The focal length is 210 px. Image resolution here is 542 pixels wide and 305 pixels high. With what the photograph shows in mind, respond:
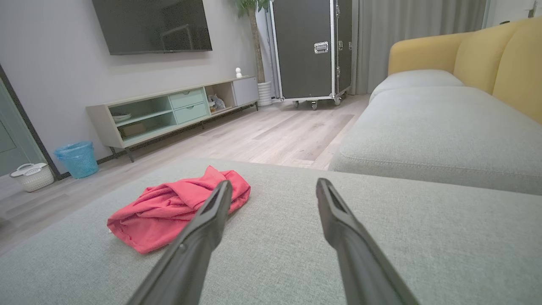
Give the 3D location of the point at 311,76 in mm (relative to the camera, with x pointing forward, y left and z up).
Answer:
(2436, -476, 1096)

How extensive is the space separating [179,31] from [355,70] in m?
2.435

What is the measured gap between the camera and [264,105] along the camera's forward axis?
10.951 feet

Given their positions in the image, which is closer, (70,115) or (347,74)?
(70,115)

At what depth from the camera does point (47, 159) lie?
1511mm

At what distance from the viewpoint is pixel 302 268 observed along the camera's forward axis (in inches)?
8.47

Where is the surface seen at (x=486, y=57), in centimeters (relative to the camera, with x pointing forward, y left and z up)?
(113.7, -124.7, 65.1)

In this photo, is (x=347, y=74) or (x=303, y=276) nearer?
(x=303, y=276)

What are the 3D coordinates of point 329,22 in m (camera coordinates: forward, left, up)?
(2.117, -0.603, 1.519)

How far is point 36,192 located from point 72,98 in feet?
2.517

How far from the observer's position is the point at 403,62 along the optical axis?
2174 millimetres

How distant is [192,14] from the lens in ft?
7.419

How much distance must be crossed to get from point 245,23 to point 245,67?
0.630m

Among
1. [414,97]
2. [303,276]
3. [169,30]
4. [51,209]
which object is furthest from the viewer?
[169,30]

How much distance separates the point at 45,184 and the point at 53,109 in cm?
57.9

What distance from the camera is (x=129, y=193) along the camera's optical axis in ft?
1.494

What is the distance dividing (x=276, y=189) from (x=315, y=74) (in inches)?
94.00

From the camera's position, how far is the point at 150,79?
2065 mm

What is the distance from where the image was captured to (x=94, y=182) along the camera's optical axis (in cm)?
150.0

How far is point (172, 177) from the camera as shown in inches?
19.65

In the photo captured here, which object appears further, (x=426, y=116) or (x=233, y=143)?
(x=233, y=143)

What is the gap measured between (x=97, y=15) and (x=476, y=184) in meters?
2.488

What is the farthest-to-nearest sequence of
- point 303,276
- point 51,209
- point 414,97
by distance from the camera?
point 51,209 > point 414,97 > point 303,276
